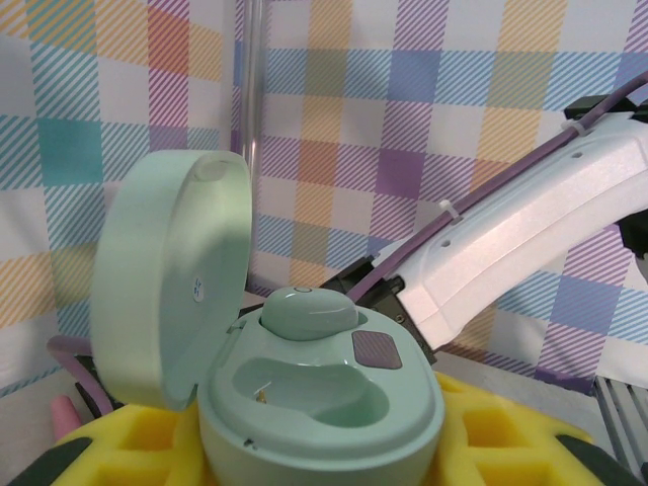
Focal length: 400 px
The spot at pixel column 321, row 386 nearer to the lens than the spot at pixel column 426, row 140? Yes or no?
Answer:
Yes
What's the range from the camera to the spot at pixel column 351, row 47 in millimetres?
Answer:
755 mm
Tell me how far into the scene the seated earbud at column 307, row 312 sits, measured from the camera. In millimetres, please.
Answer:
82 mm
What is the depth value of the spot at pixel column 319, row 248 in millimetres?
Answer:
875 mm
What depth does the camera see the spot at pixel column 229, row 396 at in millimetres?
Answer:
61 mm
